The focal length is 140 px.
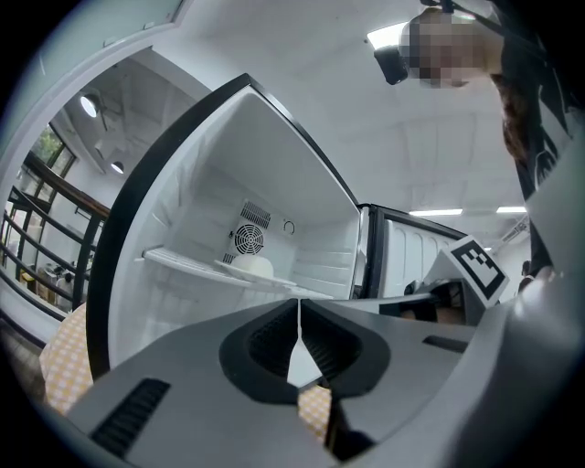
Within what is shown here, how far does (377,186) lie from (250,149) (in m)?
3.717

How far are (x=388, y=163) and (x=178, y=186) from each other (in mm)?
3457

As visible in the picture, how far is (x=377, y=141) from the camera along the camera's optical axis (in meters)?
2.107

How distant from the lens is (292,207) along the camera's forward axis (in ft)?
1.315

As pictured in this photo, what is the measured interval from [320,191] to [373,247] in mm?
183

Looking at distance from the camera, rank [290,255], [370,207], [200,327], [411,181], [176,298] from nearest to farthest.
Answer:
[200,327] → [176,298] → [370,207] → [290,255] → [411,181]

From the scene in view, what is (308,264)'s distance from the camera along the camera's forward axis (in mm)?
403

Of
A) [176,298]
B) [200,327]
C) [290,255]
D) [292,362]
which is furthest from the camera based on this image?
[290,255]

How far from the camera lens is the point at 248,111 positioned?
0.524ft

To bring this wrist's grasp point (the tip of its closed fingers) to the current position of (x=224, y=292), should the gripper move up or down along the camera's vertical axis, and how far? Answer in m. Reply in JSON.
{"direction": "down", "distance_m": 0.086}

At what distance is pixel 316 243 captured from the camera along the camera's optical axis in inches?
16.26

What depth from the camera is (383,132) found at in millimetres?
1925

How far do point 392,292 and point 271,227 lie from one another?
14.19 inches

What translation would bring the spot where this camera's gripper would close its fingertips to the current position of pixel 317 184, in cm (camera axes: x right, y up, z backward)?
(4.2, 16.2, -18.0)

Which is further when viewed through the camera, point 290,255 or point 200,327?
point 290,255

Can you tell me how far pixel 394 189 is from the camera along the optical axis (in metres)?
2.967

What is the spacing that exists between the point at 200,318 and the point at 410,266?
0.519m

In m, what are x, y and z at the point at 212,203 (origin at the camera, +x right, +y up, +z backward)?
(-0.188, 0.070, -0.287)

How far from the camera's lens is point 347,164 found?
2.747 m

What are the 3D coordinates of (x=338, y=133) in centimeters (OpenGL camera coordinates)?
(83.3, 189.3, -221.7)

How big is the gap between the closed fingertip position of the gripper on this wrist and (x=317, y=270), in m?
0.275

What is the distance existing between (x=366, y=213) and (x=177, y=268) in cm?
41.6

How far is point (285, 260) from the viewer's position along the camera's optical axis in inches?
16.94

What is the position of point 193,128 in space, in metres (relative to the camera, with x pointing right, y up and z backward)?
(-0.094, 0.098, -0.092)

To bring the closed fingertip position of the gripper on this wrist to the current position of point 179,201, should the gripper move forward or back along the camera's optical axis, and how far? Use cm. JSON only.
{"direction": "forward", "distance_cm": 7.5}

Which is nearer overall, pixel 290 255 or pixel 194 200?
pixel 194 200

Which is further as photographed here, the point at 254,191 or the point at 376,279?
the point at 254,191
